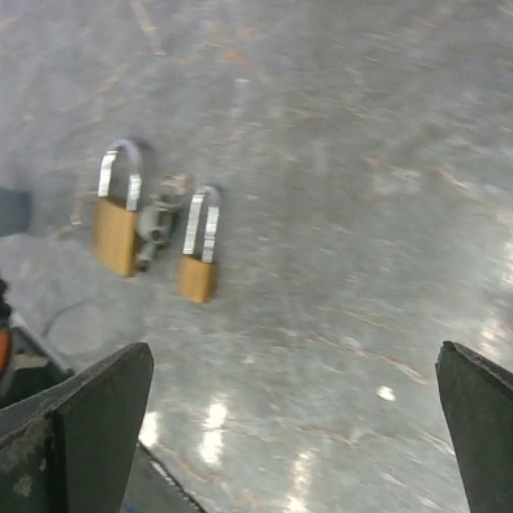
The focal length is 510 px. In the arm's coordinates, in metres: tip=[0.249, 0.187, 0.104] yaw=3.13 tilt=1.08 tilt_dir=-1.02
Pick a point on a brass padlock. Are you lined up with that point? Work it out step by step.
Brass padlock: pixel (197, 271)
Where the gripper would land, going straight down: (448, 331)
Gap right in the image ≈ -0.166 m
Gap up in the image ≈ 0.026 m
Image right, in the arm's axes = (cos(yaw), sin(yaw)) = (cos(3.13), sin(3.13)) = (-1.000, 0.012)
Image up, in the arm's axes = (-sin(yaw), cos(yaw)) = (-0.012, -1.000)
Move = gap right · image right + gap up · image up = -0.166 · (-1.000, 0.012) + 0.026 · (-0.012, -1.000) = (0.166, -0.028) m
Goal = tip + move = (0.249, 0.187) + (0.166, -0.028) = (0.415, 0.159) m
Length of the move = √(0.166² + (-0.028)²) = 0.168 m
Lined up (within 0.02 m)? 0.168 ≥ 0.02, so no
